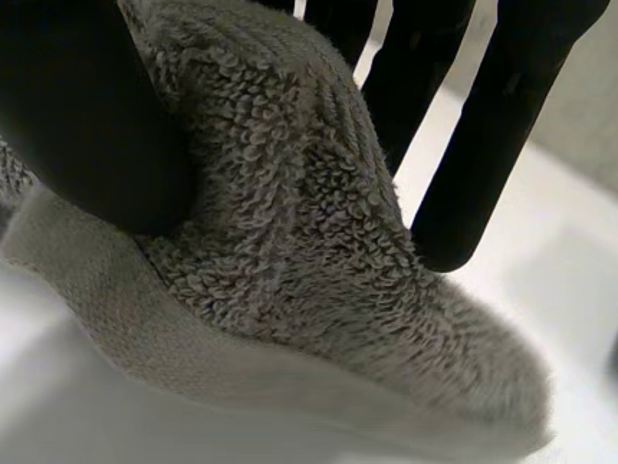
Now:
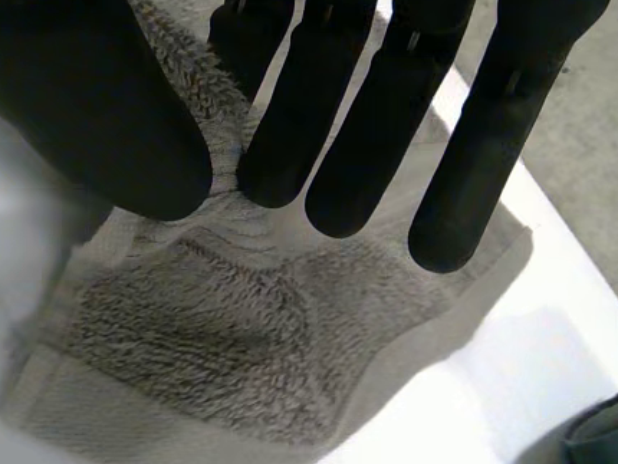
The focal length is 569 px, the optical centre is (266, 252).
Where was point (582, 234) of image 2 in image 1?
[554, 152]
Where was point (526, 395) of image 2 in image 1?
[587, 311]
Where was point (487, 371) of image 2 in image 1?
[551, 304]
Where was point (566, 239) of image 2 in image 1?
[544, 161]
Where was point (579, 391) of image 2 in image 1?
out of view
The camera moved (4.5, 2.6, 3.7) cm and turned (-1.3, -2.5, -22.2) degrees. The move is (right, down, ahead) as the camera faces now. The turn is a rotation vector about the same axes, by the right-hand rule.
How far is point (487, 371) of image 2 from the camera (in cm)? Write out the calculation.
Same point in image 1: (551, 304)
Lens distortion: small
With the camera's turn undone = (551, 304) rotated by (1.3, 2.5, 22.2) degrees = (541, 403)
Shift in x = 541 - 487 = 54 px
Pixels from centre = 541 - 266 = 275 px
Depth = (focal length · move right - pixels from centre · move ahead) / shift = (569 · 4.5 - 275 · 3.7) / 54 = (2560.5 - 1017.5) / 54 = 1543 / 54 = 28.6 cm
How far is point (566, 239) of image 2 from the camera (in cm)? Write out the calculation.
Same point in image 1: (544, 161)
Lens distortion: small
With the camera's turn undone = (544, 161) rotated by (1.3, 2.5, 22.2) degrees = (592, 265)
Shift in x = 592 - 566 = 26 px
Pixels from centre = 592 - 266 = 326 px
Depth = (focal length · move right - pixels from centre · move ahead) / shift = (569 · 4.5 - 326 · 3.7) / 26 = (2560.5 - 1206.2) / 26 = 1354.3 / 26 = 52.1 cm
